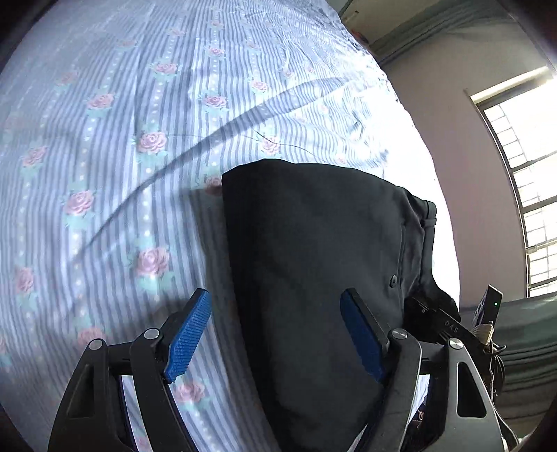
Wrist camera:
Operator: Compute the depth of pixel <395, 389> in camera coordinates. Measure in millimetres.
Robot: 44
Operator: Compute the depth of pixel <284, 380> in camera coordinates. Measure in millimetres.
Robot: 121
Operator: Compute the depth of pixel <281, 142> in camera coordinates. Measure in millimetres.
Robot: 201
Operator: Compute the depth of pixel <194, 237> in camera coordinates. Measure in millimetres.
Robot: 134
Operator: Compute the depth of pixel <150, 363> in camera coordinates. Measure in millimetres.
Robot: 54
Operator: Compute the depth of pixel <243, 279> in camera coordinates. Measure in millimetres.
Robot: 135
